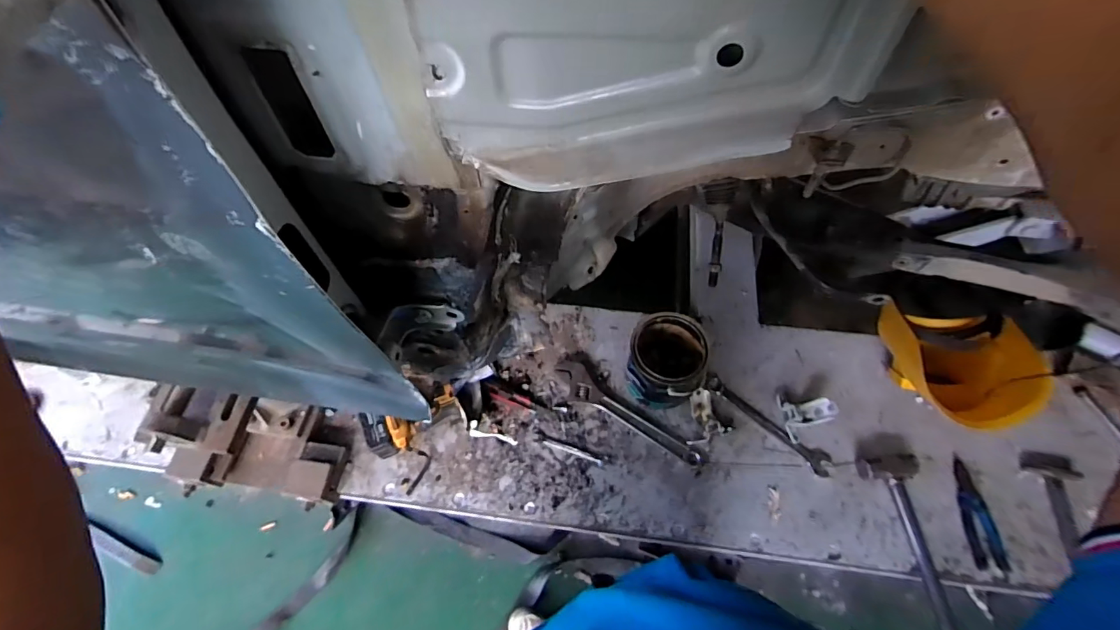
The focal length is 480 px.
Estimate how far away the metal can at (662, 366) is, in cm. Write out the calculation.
Edge pixels: (667, 312), (667, 407)
Physical size across the view ~ 20.3 cm
Size in pixels = 407 - 312 = 95 px
Distance = focal length * physical size / size in pixels = 480 * 20.3 / 95 = 102.6 cm
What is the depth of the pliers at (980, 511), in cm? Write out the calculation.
Edge pixels: (958, 457), (996, 567)
Physical size across the view ~ 22.6 cm
Size in pixels = sqrt((996 - 958)**2 + (567 - 457)**2) = 116 px
Distance = focal length * physical size / size in pixels = 480 * 22.6 / 116 = 93.5 cm
